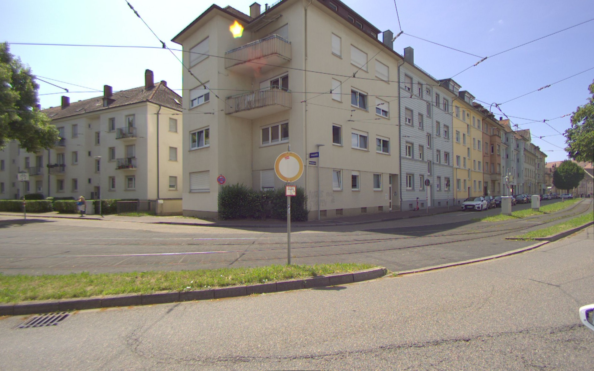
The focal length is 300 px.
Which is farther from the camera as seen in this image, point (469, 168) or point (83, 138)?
point (469, 168)

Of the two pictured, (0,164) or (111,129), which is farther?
(0,164)

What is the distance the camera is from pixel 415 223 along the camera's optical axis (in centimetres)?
1516

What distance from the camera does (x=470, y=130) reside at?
45.2 m

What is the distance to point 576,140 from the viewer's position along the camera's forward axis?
126 ft

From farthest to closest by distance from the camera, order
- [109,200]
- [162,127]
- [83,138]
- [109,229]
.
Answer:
[83,138] → [162,127] → [109,200] → [109,229]

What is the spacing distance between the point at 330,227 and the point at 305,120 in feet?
24.2

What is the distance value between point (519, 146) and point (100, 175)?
81831 mm

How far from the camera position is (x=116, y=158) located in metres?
30.5

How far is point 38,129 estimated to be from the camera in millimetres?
22485

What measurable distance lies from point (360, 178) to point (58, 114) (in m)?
34.8

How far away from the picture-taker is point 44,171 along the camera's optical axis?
119 feet

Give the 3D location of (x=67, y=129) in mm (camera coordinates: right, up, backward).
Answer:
(-26159, 6348, -34344)

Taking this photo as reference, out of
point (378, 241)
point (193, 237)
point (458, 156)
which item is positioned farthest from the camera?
point (458, 156)

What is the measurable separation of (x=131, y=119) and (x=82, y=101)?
1402 centimetres

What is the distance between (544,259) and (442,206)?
86.1ft

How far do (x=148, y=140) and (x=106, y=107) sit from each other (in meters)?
6.84

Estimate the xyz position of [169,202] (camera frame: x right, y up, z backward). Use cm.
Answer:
(-1115, -118, -2610)

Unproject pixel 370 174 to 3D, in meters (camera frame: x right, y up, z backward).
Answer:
(5.69, 1.02, -24.42)

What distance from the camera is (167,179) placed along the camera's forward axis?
3121 centimetres

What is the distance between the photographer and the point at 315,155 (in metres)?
19.5

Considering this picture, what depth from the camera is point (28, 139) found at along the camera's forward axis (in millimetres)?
24595

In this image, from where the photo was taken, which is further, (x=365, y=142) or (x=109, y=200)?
(x=109, y=200)
